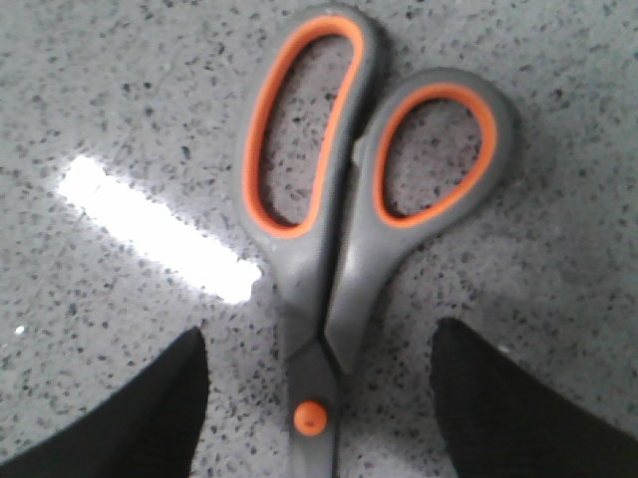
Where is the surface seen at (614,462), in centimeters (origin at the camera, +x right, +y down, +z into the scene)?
(3.6, 2.9, 6.1)

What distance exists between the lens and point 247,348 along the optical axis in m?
0.16

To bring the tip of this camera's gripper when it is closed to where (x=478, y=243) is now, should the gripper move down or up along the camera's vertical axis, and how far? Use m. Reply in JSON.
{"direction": "up", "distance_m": 0.027}

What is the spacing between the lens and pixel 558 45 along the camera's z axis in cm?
14.7

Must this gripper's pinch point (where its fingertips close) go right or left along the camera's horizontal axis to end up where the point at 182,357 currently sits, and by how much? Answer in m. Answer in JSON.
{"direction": "left", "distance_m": 0.028}

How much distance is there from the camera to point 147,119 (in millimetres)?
157

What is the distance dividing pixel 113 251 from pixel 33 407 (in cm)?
5.9

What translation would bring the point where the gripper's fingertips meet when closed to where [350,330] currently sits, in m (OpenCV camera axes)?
(0.007, -0.002, 0.027)

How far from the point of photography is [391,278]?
153 millimetres

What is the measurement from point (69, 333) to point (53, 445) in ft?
0.33

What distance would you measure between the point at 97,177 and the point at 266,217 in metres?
0.06

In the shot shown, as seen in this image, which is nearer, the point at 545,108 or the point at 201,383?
the point at 201,383

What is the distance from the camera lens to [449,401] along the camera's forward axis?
105 millimetres

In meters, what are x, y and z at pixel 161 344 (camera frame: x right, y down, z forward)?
(-0.052, 0.037, 0.159)

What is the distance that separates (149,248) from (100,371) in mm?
44

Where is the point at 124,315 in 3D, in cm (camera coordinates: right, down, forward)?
(-6.4, 2.8, 15.9)

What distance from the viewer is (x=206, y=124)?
156mm

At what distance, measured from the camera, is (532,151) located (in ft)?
0.49

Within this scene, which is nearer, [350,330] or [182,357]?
[182,357]

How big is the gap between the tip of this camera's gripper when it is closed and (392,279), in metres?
0.04

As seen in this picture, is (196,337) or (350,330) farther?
(350,330)

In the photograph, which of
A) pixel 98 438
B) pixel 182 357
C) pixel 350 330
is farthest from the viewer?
pixel 350 330

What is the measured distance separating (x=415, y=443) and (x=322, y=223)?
75 millimetres

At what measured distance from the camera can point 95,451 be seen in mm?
68

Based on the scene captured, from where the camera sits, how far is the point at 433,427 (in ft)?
0.50

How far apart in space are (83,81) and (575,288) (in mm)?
167

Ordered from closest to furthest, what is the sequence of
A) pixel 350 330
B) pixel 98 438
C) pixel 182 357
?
pixel 98 438 → pixel 182 357 → pixel 350 330
